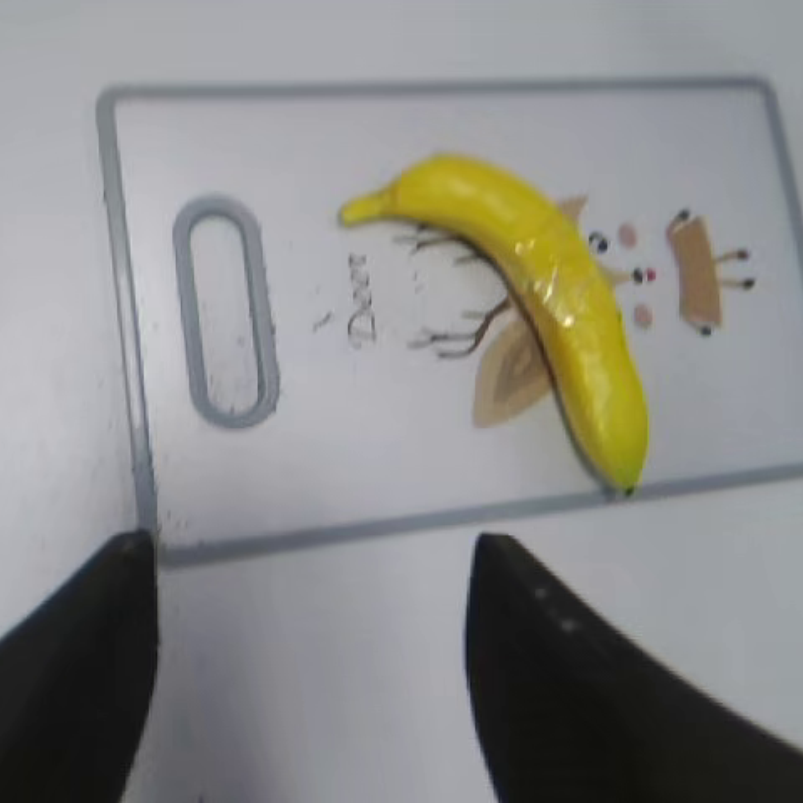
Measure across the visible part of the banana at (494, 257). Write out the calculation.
Real span ≈ 14.8 cm
Endpoints: (406, 171), (647, 408)
Span in the image = √((647 - 406)² + (408 - 171)²) = 338 px
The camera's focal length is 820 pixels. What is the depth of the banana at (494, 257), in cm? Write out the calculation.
Distance = focal length × real span / span in the image = 820 × 14.8 / 338 = 35.9 cm
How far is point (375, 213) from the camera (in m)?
0.369
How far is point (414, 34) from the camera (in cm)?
39.5
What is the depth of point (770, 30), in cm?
42.8
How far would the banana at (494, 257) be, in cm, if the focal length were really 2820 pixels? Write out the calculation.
Distance = focal length × real span / span in the image = 2820 × 14.8 / 338 = 123.5 cm
